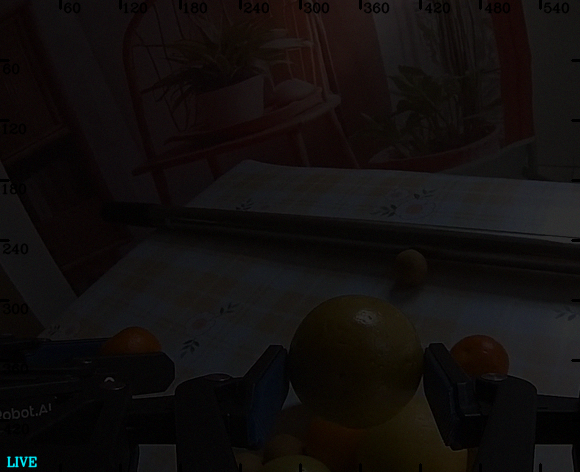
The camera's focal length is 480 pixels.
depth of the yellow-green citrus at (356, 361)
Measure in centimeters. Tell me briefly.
About 13.2 cm.
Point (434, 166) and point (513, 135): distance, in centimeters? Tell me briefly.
About 23.6 cm apart.
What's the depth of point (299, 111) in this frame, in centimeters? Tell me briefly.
The depth is 98.4 cm.
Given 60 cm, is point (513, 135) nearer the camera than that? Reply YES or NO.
NO.
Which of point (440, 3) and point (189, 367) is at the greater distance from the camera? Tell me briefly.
It's point (440, 3).
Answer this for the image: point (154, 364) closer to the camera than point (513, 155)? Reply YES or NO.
YES.
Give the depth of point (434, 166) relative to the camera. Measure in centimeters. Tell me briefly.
109.5 cm or so.
